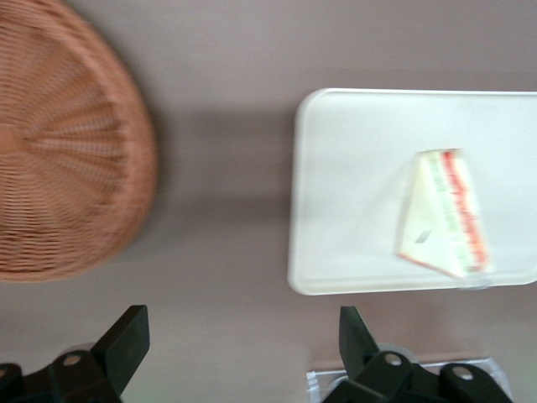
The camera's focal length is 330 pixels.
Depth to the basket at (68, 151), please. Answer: 33.3 cm
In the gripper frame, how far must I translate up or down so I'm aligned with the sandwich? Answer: 1.2 cm up
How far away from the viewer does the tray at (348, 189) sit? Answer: 39.4 cm
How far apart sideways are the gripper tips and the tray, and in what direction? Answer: 10.8 cm to the right
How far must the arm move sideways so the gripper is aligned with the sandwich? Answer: 20.3 cm to the right
